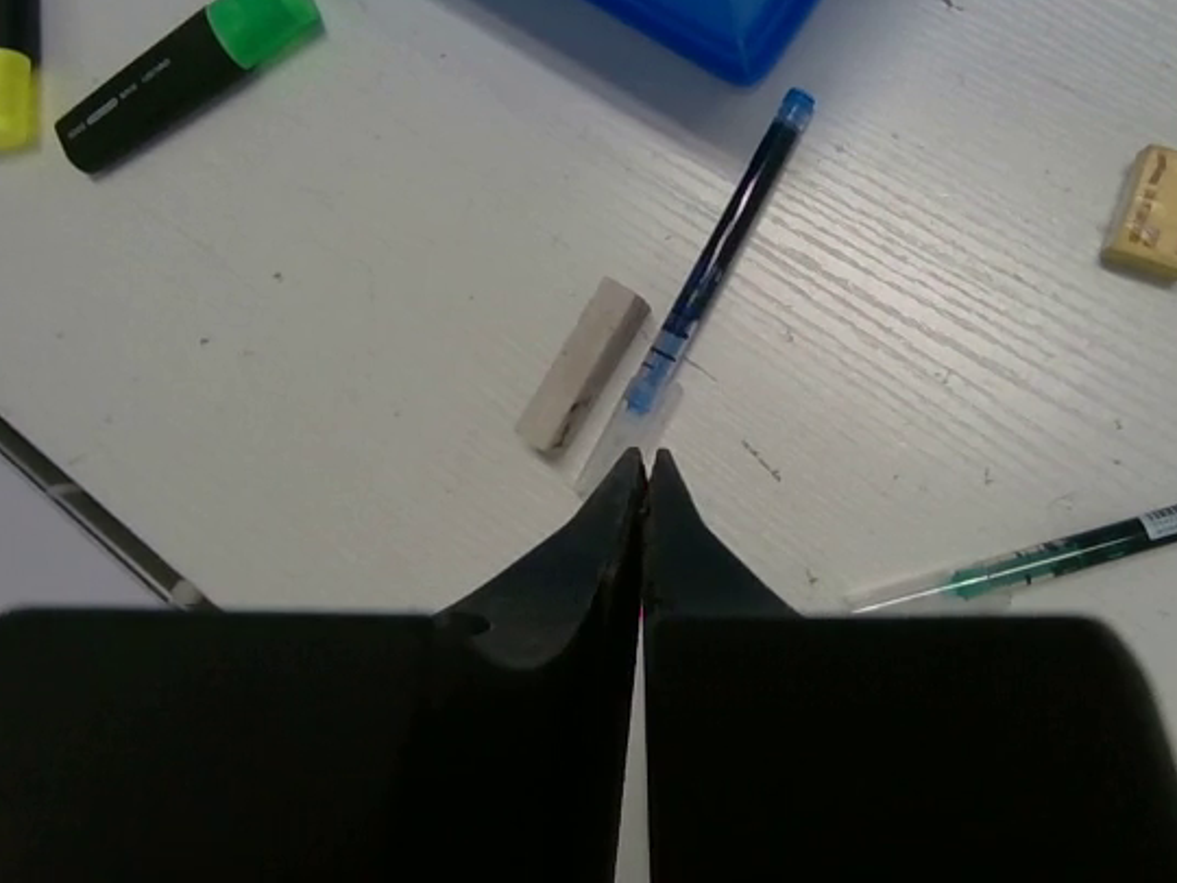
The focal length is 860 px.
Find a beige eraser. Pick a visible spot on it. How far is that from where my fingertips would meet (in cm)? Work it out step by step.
Where the fingertips would meet: at (647, 468), depth ~ 14.9 cm
Beige eraser: at (602, 336), depth ~ 25.1 cm
Ahead = object depth - fingertip depth = 25.1 - 14.9 = 10.2 cm
Right of the fingertips ~ -1.7 cm
Down from the fingertips ~ -2.7 cm
Distance = sqrt(ahead**2 + right**2 + down**2) = sqrt(10.2**2 + (-1.7)**2 + (-2.7)**2) = 10.7 cm
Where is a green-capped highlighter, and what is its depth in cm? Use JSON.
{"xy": [253, 22], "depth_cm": 29.2}
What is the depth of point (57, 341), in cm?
30.7
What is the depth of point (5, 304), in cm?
31.4
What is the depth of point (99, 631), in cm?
3.4
